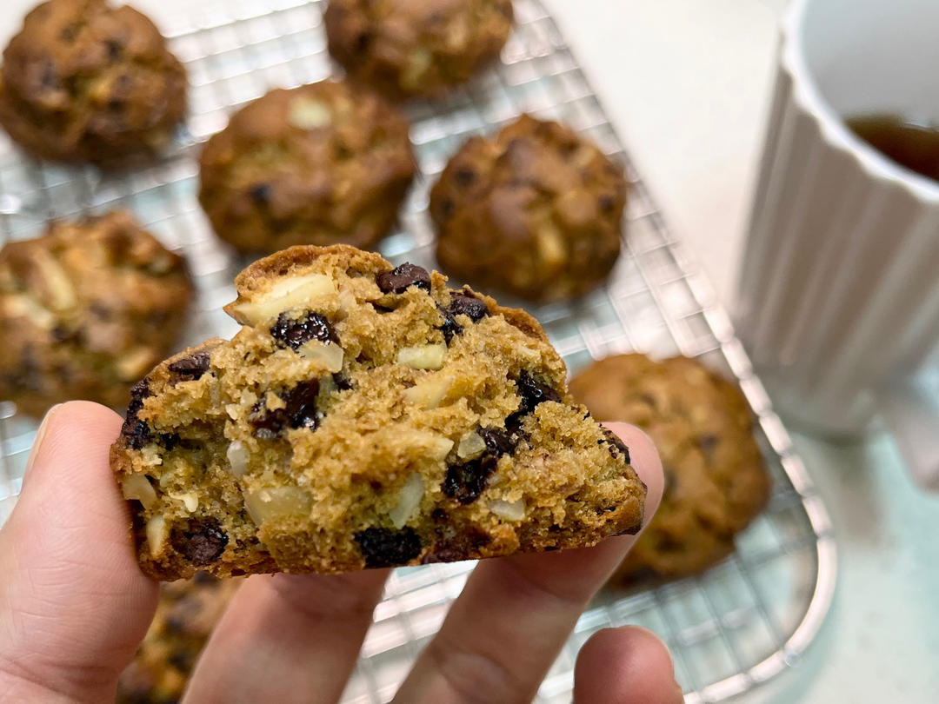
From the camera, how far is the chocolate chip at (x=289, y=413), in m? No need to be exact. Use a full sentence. From the viewpoint of this photo, the chocolate chip at (x=289, y=413) is 0.16 m away.
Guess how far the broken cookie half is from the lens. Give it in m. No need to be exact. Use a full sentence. From the lens, the broken cookie half is about 0.16 m away.
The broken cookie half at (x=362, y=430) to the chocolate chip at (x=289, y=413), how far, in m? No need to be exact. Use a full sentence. The broken cookie half at (x=362, y=430) and the chocolate chip at (x=289, y=413) are 0.01 m apart.
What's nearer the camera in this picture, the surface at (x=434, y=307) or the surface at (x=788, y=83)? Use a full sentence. Comparing how far the surface at (x=434, y=307) and the surface at (x=788, y=83) are from the camera, the nearer is the surface at (x=434, y=307).
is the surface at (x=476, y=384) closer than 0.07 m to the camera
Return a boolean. False
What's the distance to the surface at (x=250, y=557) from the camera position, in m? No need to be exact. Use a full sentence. The camera is separated from the surface at (x=250, y=557) by 0.17 m.
